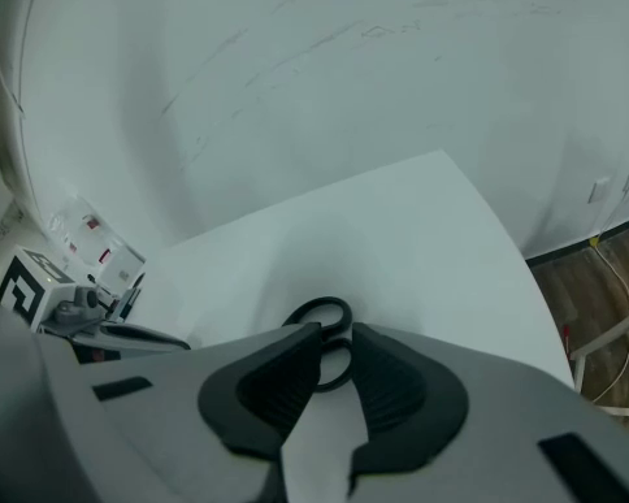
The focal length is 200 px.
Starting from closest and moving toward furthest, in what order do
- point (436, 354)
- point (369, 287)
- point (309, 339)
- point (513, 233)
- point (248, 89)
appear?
1. point (436, 354)
2. point (309, 339)
3. point (369, 287)
4. point (248, 89)
5. point (513, 233)

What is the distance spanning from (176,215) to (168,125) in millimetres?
387

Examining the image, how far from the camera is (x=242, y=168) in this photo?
1.658 ft

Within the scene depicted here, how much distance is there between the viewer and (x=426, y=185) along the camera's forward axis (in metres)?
0.179

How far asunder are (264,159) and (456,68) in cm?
48.9

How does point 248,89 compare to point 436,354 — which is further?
point 248,89

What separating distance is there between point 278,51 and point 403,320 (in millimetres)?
487

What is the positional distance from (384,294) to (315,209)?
0.504ft

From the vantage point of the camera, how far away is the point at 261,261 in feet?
0.777

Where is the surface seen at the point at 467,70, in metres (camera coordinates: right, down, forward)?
(0.294, -0.348, 0.219)

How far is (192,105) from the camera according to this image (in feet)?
1.268

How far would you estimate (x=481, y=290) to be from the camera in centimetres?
9.8

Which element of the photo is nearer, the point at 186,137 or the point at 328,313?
the point at 328,313

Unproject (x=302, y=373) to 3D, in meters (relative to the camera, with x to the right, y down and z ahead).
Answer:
(-0.007, 0.060, 0.091)

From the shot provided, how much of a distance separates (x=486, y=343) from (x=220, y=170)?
64.8 cm

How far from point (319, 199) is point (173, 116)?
0.522 metres

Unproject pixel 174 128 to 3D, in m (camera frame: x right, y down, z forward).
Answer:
(-0.411, -0.337, 0.440)

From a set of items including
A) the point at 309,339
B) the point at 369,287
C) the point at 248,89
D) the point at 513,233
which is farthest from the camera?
the point at 513,233

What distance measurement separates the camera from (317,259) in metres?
0.193

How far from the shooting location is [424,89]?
0.275m

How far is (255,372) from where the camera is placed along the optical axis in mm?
62

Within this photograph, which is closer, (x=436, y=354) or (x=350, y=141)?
(x=436, y=354)

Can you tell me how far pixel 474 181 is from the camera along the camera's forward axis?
1.254 feet
